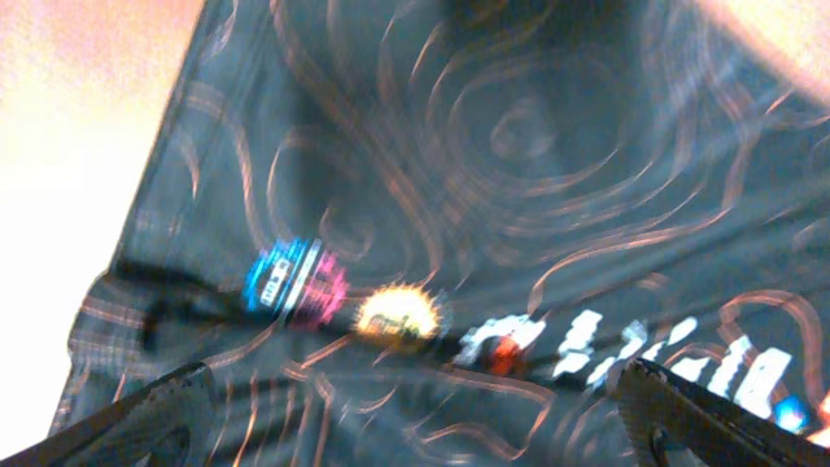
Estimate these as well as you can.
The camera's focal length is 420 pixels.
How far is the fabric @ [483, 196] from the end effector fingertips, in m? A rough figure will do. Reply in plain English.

That's about 0.12m.

